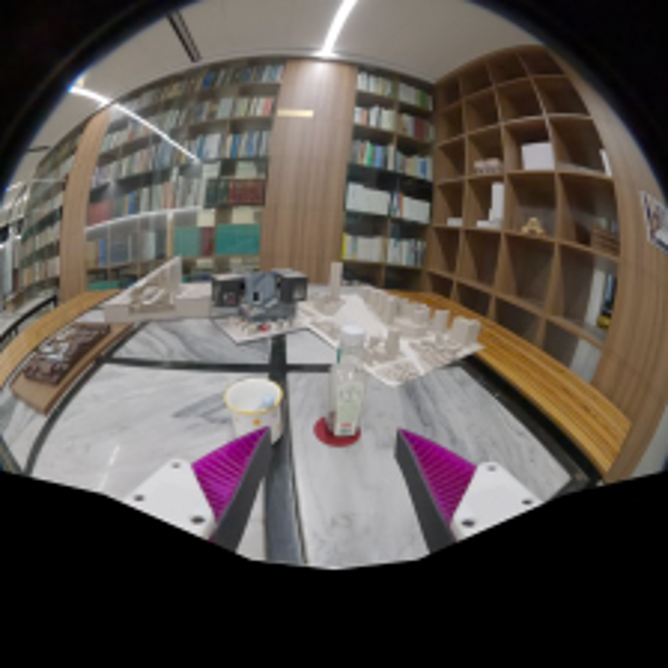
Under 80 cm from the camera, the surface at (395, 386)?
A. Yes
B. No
A. Yes
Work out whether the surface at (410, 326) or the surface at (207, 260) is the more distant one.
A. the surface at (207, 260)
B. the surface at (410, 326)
A. the surface at (207, 260)
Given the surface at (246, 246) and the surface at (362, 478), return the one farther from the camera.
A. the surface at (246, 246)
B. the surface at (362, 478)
A. the surface at (246, 246)
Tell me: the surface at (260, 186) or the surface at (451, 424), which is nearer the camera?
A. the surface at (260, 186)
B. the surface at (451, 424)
B. the surface at (451, 424)
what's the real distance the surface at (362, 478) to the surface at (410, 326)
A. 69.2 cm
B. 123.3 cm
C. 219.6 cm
A. 69.2 cm
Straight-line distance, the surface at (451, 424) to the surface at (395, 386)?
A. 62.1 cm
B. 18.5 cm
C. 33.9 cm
B. 18.5 cm
